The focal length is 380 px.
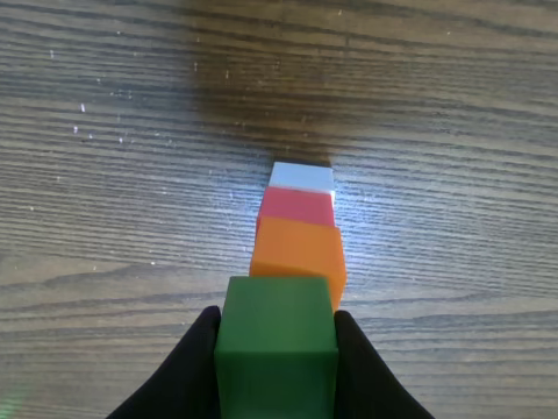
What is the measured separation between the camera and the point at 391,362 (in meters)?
0.214

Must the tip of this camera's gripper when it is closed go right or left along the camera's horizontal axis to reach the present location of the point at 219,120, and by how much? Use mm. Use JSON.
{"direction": "left", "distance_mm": 26}

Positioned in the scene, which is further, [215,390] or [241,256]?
[241,256]

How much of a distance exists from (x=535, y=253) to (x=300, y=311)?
0.148 m

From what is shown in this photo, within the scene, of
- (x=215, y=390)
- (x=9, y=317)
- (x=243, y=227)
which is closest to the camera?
(x=215, y=390)

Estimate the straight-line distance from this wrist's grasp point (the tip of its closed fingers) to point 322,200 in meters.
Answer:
0.053

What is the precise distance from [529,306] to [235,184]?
6.34 inches

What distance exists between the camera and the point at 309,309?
0.089 metres

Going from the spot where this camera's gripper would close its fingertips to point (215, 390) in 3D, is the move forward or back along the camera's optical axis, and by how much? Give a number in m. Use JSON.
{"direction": "back", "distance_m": 0.021}

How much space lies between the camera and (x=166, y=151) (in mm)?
171

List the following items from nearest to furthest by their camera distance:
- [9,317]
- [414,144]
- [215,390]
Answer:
[215,390], [414,144], [9,317]

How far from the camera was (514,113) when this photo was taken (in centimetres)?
15.4

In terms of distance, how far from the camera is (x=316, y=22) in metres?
0.145

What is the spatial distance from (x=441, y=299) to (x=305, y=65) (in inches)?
5.25

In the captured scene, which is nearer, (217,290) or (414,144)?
(414,144)

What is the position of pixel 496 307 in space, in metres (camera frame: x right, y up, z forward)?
(0.112, -0.051, 0.194)

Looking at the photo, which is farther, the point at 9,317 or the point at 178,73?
the point at 9,317

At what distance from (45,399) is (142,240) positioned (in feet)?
0.488

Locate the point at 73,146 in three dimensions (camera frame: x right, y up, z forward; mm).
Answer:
(-93, 29, 172)

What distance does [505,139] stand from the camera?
0.158 m

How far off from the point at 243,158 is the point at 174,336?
115mm

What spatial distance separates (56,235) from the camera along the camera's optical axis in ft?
0.634

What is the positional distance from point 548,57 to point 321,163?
9.5 cm

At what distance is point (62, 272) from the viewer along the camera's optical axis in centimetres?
20.3

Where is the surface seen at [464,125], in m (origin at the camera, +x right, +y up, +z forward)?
(0.077, 0.035, 0.157)

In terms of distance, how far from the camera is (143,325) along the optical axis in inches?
8.45

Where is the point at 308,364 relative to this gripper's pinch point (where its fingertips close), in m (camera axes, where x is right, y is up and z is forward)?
(0.005, 0.001, -0.026)
